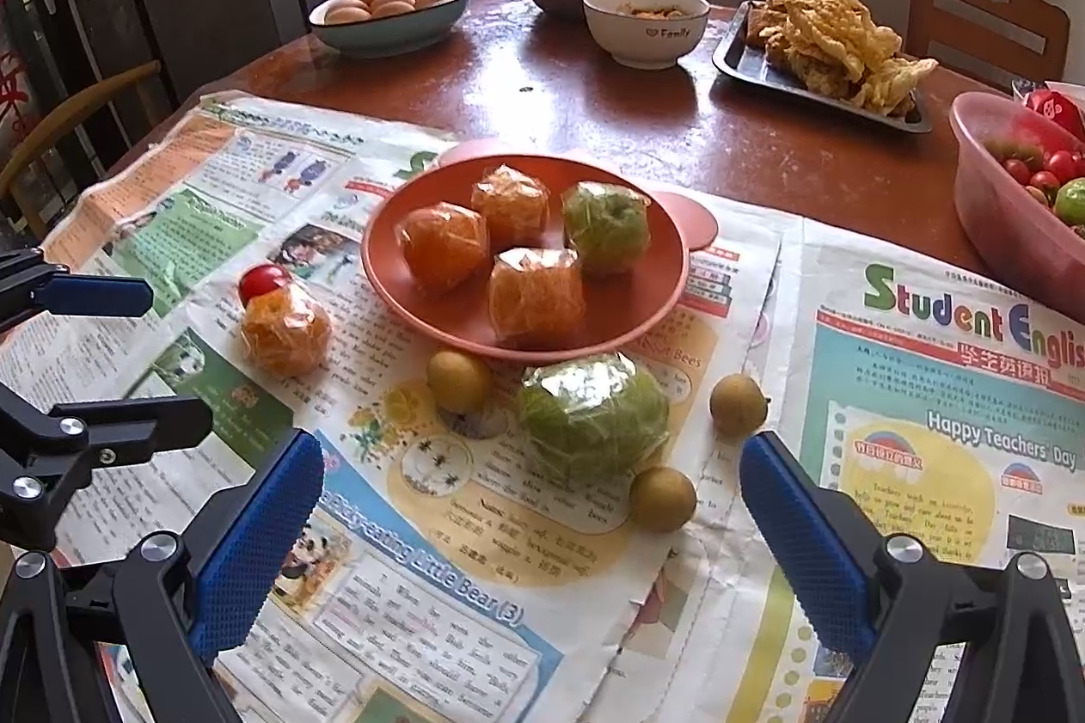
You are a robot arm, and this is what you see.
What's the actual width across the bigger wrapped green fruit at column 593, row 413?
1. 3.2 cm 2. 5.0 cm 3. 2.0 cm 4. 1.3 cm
2
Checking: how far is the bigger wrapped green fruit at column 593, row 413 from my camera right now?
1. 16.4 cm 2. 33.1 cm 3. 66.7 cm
1
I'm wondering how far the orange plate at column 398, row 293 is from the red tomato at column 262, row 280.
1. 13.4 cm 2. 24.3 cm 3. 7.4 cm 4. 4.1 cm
3
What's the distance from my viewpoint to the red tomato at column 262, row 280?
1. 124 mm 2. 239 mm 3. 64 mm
2
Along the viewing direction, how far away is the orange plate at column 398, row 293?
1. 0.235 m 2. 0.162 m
1
